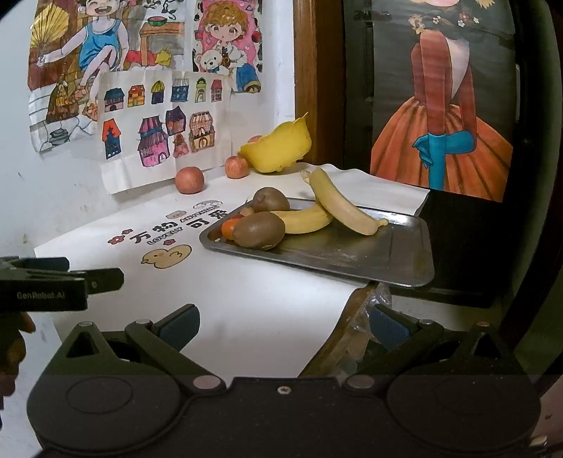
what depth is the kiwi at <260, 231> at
30.9 cm
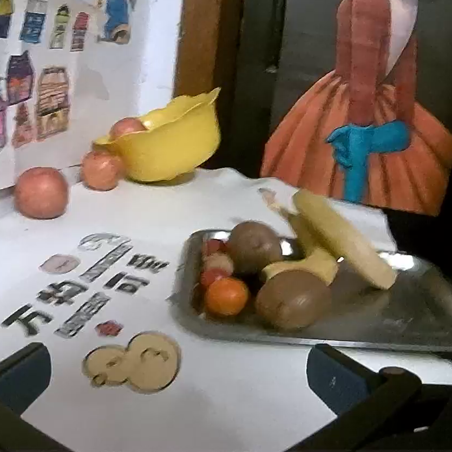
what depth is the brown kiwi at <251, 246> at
35.8 cm
